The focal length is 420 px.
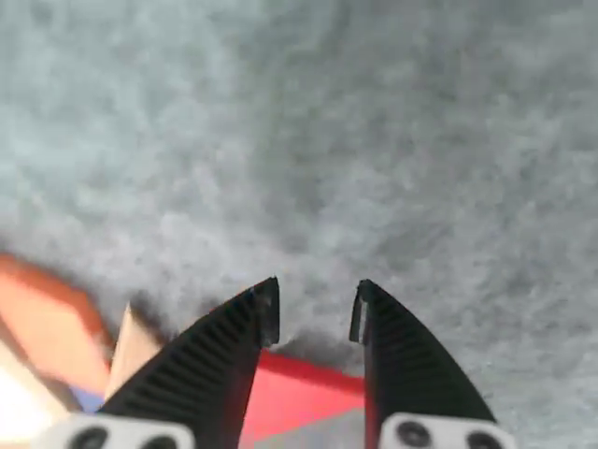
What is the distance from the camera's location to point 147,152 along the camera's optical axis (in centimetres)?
11.4

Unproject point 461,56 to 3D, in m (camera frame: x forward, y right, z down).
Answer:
(0.097, 0.038, -0.037)

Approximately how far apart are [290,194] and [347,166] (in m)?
0.02

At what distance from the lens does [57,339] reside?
0.14m

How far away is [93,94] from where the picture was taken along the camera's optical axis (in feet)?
0.35

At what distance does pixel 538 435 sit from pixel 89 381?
0.17 m

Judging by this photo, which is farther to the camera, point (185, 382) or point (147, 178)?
point (147, 178)

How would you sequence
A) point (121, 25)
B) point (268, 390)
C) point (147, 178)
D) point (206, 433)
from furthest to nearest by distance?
point (268, 390) → point (147, 178) → point (121, 25) → point (206, 433)

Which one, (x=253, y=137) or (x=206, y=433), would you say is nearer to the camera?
(x=206, y=433)

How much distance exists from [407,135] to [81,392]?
14.7 cm

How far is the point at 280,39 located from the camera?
97 mm

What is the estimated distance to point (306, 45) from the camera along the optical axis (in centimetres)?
9.7

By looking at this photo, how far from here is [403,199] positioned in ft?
0.38

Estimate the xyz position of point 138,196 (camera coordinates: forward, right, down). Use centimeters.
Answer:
(12.1, -4.4, -0.6)

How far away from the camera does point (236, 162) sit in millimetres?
113

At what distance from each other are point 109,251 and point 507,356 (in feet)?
0.44

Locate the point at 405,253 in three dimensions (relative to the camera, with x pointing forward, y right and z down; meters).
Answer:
(0.124, 0.033, 0.010)

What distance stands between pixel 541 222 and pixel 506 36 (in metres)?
0.05

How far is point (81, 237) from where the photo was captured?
0.13 m

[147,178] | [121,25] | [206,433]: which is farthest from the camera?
[147,178]

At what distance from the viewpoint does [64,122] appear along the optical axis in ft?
0.36

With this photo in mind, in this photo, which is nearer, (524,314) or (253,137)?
(253,137)

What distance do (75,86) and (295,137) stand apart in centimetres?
5.6
